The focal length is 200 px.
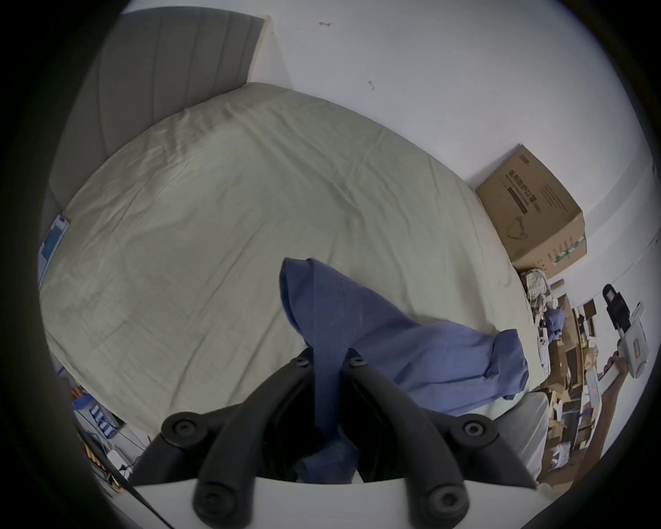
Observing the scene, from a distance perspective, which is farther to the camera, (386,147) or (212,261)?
(386,147)

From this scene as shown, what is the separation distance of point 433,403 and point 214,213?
0.427 metres

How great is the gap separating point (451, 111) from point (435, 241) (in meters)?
0.875

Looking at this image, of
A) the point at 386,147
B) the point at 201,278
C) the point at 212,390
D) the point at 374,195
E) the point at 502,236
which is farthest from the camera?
the point at 502,236

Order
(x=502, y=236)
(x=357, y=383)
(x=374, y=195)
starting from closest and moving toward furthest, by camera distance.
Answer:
(x=357, y=383) < (x=374, y=195) < (x=502, y=236)

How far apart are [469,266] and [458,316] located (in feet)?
0.636

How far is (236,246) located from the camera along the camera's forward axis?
233 millimetres

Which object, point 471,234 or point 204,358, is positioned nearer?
point 204,358

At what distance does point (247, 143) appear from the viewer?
34.2 centimetres

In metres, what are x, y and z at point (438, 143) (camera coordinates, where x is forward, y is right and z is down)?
(0.852, 0.602, -0.687)

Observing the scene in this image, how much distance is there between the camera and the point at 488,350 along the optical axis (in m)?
0.302

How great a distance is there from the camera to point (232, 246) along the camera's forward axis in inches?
9.10

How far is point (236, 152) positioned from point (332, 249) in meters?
0.277

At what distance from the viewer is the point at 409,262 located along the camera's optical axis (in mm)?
345

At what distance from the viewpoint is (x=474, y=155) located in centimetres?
84.6

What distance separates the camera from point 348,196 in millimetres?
368

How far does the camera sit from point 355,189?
390mm

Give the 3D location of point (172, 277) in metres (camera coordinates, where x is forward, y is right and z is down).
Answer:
(0.181, -0.186, 0.015)

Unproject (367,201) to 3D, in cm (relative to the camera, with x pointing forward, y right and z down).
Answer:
(38.3, 7.4, -12.9)

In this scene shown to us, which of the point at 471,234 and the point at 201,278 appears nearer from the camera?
the point at 201,278

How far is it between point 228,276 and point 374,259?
0.719ft

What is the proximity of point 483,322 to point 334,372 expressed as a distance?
0.471 metres

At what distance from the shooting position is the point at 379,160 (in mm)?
526
